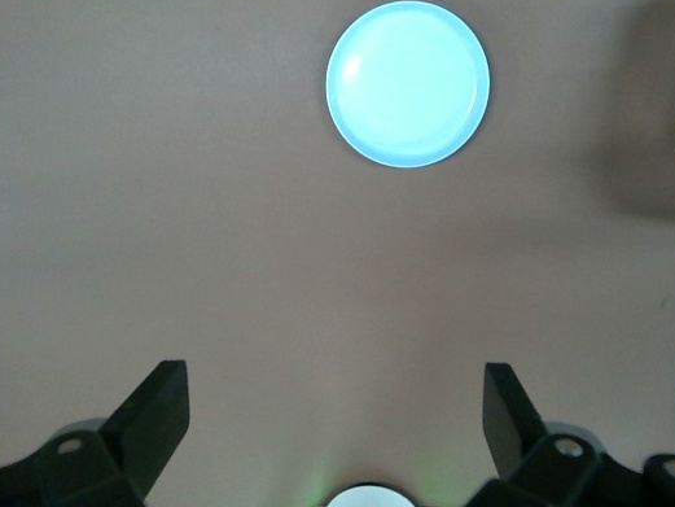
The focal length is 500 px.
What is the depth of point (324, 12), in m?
0.580
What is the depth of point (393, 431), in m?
0.686
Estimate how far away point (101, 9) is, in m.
0.600
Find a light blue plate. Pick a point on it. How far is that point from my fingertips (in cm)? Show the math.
Where the fingertips would meet: pixel (335, 391), depth ≈ 16.4 cm
Light blue plate: pixel (407, 79), depth ≈ 58.1 cm
Ahead = object depth - fingertip depth = 58.1 - 16.4 = 41.7 cm
Right of the fingertips ≈ 5.7 cm
Down from the fingertips ≈ -20.3 cm
Straight-line distance = √(ahead² + right² + down²) = √(41.7² + 5.7² + (-20.3)²) = 46.7 cm
